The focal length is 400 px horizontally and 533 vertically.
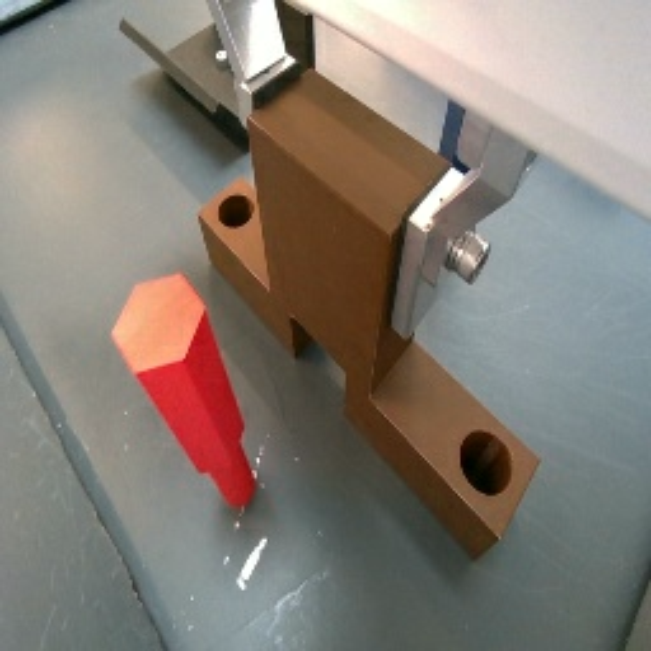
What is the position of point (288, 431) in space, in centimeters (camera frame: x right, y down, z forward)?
(-1.4, 3.8, 19.1)

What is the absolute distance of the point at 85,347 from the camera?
21.5 cm

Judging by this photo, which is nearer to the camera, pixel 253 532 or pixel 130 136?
pixel 253 532

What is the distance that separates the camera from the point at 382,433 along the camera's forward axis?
0.17 m

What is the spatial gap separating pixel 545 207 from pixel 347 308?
0.575 ft

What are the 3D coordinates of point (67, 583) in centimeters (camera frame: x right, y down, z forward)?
(-9.6, 7.4, 15.0)

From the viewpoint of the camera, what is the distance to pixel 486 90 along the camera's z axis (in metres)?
0.07

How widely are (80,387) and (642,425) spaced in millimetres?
277

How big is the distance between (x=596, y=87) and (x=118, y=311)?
22.8 centimetres

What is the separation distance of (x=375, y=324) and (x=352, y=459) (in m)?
0.07

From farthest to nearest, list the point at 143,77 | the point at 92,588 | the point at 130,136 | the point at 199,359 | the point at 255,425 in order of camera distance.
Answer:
the point at 143,77 → the point at 130,136 → the point at 255,425 → the point at 92,588 → the point at 199,359

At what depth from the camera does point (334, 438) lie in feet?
0.62

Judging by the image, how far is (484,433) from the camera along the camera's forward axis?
16.2 cm

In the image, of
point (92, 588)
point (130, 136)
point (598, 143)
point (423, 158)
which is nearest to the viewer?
point (598, 143)

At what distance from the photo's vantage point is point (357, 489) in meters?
0.18

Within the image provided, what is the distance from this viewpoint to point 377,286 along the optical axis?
0.12m

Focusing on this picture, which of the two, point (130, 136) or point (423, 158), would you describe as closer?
point (423, 158)

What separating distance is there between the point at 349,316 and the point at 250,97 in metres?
0.07

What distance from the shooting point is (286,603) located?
0.522 ft

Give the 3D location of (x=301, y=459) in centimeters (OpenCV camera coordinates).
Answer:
(-0.8, 4.7, 18.5)

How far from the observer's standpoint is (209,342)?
105 millimetres

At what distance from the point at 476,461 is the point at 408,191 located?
109mm

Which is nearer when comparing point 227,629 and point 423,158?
point 423,158
